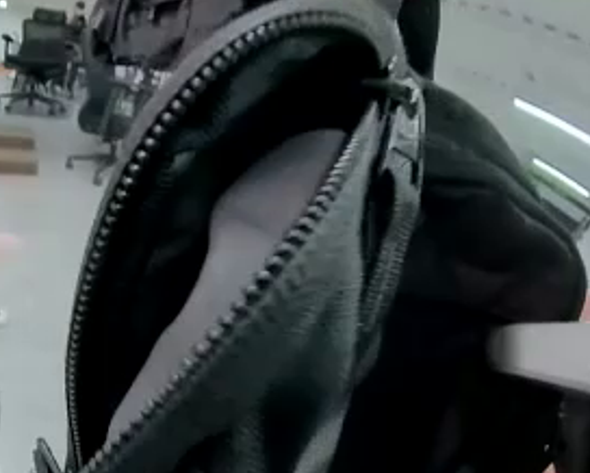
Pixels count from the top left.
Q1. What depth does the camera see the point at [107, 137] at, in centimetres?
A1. I'd estimate 212.5 centimetres.

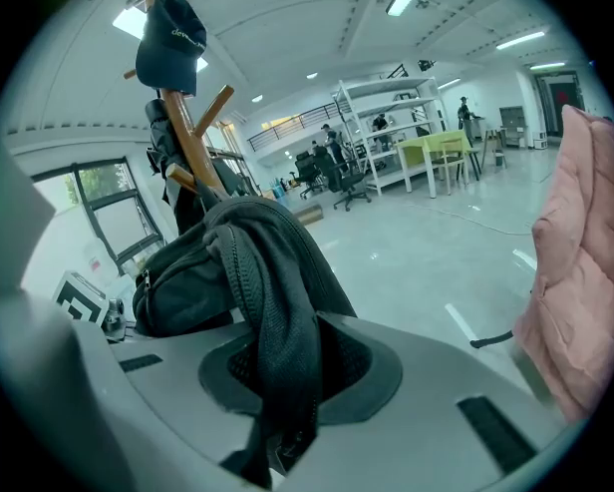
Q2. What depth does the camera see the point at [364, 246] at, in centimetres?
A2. I'd estimate 140.6 centimetres.

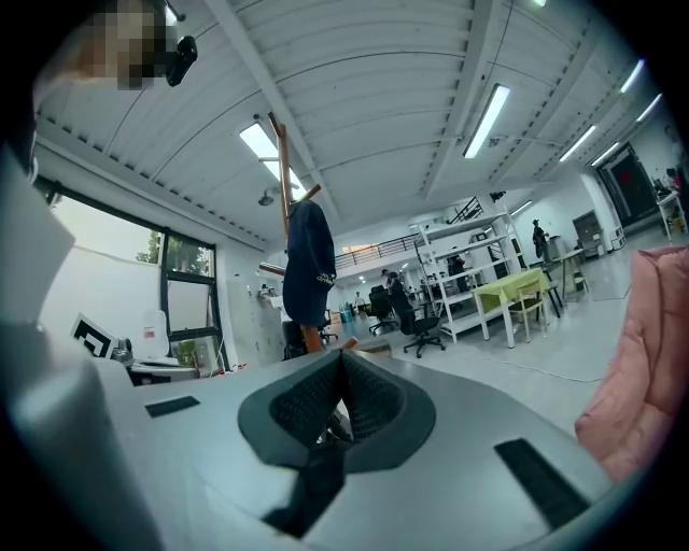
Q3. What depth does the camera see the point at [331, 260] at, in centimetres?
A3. I'd estimate 37.8 centimetres.

